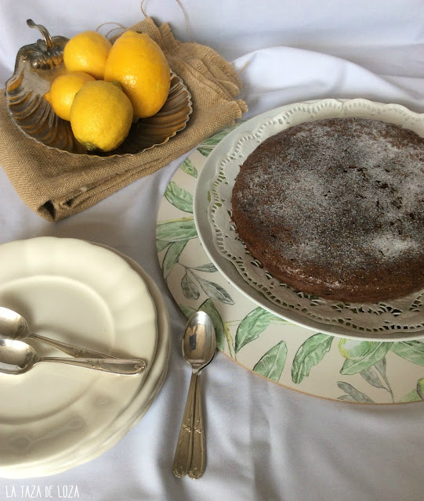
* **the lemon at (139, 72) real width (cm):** 6.6
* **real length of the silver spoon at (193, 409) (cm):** 13.4
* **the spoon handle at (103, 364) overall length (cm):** 8.2
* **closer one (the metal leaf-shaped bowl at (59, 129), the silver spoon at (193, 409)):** silver spoon
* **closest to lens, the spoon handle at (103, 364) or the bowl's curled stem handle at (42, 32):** spoon handle
